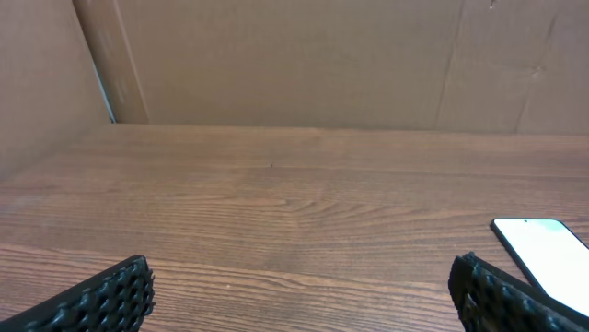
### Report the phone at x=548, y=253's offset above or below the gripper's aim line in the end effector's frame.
140 millimeters down

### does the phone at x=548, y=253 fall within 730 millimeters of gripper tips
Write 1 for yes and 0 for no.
1

